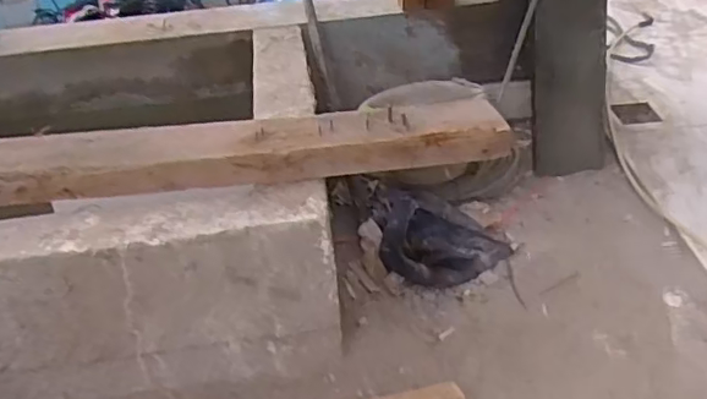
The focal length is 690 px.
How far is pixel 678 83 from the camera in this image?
179.4 cm

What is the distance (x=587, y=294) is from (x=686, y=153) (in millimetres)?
535

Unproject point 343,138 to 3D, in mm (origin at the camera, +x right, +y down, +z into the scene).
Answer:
(-15, -88, 998)

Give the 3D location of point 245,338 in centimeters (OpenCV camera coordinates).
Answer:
(-16.2, 20.8, 103.2)

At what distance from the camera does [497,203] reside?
1428mm

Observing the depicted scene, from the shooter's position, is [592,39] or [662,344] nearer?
[662,344]

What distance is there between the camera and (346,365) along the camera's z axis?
1.087 metres

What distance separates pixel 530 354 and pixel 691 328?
0.280 m

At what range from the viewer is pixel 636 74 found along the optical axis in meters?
1.843

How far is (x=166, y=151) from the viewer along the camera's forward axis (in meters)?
1.008

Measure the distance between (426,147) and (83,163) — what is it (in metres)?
0.496

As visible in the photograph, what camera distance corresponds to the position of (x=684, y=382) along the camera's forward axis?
1.050 m

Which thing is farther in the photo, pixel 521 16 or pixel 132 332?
pixel 521 16

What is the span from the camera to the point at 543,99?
1495 millimetres

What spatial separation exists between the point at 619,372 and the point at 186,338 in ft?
2.163

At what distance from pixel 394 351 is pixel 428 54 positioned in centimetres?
76.0

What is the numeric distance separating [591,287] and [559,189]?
0.309 metres

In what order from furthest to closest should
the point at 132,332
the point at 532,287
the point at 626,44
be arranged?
the point at 626,44, the point at 532,287, the point at 132,332

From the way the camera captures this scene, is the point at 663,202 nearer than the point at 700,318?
No

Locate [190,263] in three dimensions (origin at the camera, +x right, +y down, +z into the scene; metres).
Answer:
(-0.219, 0.086, 0.927)

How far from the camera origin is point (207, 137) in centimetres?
102.6

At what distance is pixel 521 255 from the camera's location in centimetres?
129.1

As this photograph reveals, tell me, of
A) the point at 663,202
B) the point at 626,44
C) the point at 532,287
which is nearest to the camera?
the point at 532,287
